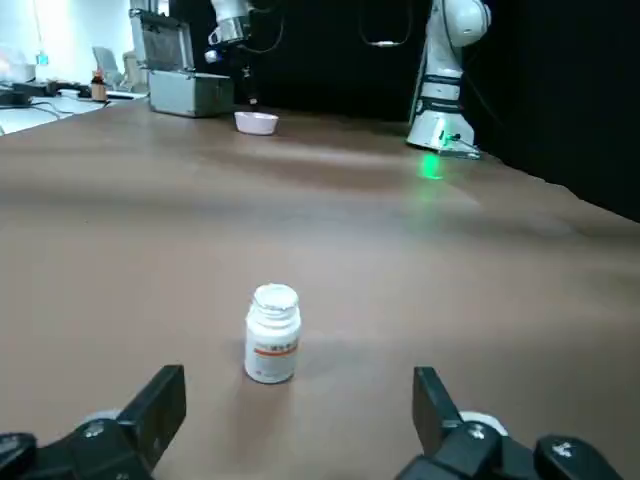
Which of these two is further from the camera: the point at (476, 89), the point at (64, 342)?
point at (476, 89)
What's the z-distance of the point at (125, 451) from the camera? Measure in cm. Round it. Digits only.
9
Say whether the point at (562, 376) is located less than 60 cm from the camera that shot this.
Yes.
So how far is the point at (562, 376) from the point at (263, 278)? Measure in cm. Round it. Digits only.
25
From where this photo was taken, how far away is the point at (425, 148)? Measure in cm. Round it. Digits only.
116
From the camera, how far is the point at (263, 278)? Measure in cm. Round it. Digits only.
36
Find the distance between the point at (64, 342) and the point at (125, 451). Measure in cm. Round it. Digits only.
21
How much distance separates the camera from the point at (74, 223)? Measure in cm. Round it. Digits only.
42
